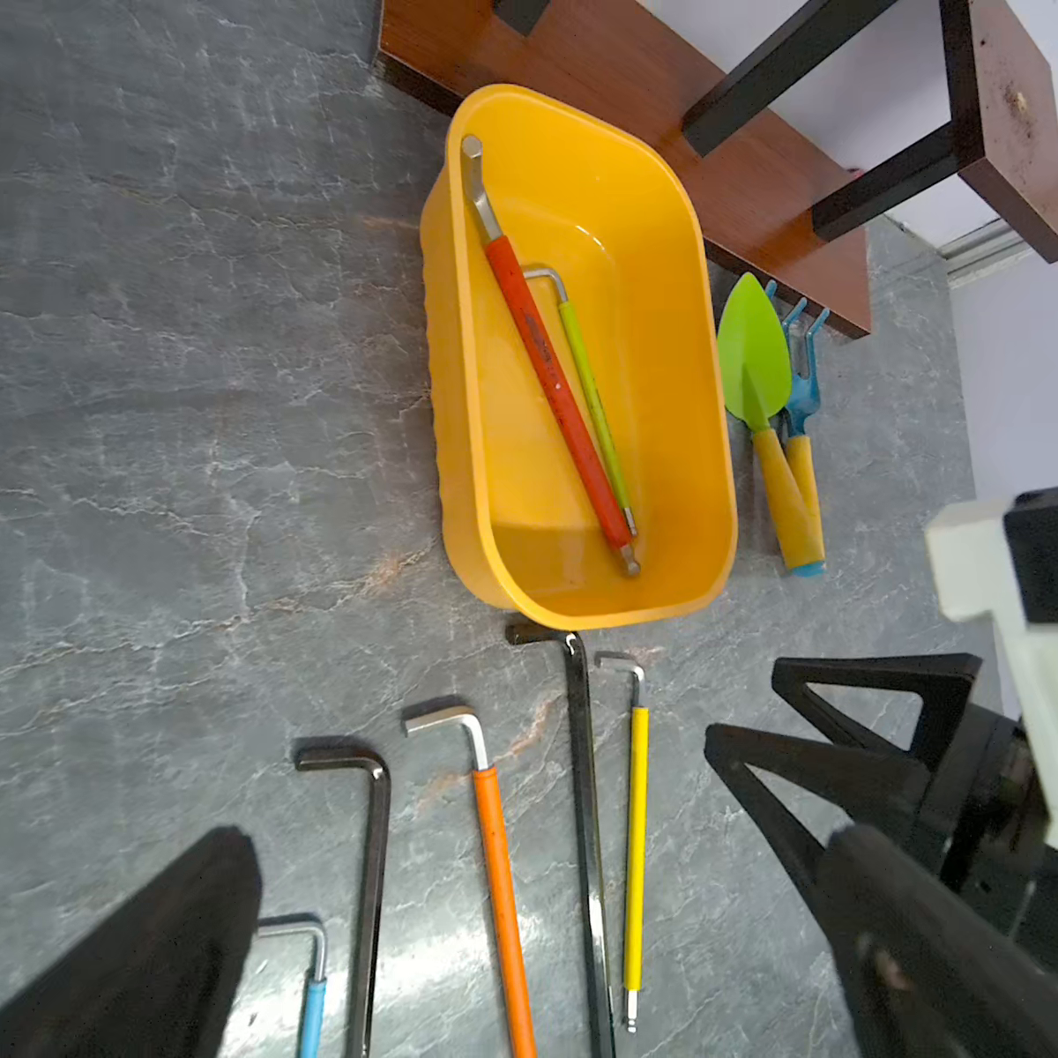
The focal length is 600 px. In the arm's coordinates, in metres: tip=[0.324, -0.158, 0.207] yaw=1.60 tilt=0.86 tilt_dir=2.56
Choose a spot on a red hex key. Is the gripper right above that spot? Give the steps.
Red hex key: at (547, 367)
Going straight down, the gripper lands at: (279, 733)
Offset right in the image ≈ 0.123 m
Offset up in the image ≈ 0.177 m
Image right, in the arm's axes = (cos(yaw), sin(yaw)) = (cos(1.60), sin(1.60)) = (-0.029, 1.000)
Image up, in the arm's axes = (-sin(yaw), cos(yaw)) = (-1.000, -0.029)
Move = offset right × image right + offset up × image up = 0.123 × (-0.029, 1.000) + 0.177 × (-1.000, -0.029) = (-0.181, 0.118) m
New position = tip + move = (0.324, -0.158) + (-0.181, 0.118) = (0.143, -0.040) m
Distance to move = √((-0.181)² + 0.118²) = 0.216 m
Lined up (within 0.02 m)? 0.216 ≥ 0.02, so no
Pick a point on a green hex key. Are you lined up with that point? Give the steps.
Green hex key: at (592, 404)
Going straight down, the gripper lands at: (279, 733)
Offset right in the image ≈ 0.160 m
Offset up in the image ≈ 0.167 m
Image right, in the arm's axes = (cos(yaw), sin(yaw)) = (cos(1.60), sin(1.60)) = (-0.029, 1.000)
Image up, in the arm's axes = (-sin(yaw), cos(yaw)) = (-1.000, -0.029)
Move = offset right × image right + offset up × image up = 0.160 × (-0.029, 1.000) + 0.167 × (-1.000, -0.029) = (-0.172, 0.155) m
New position = tip + move = (0.324, -0.158) + (-0.172, 0.155) = (0.152, -0.003) m
Distance to move = √((-0.172)² + 0.155²) = 0.232 m
Lined up (within 0.02 m)? 0.232 ≥ 0.02, so no
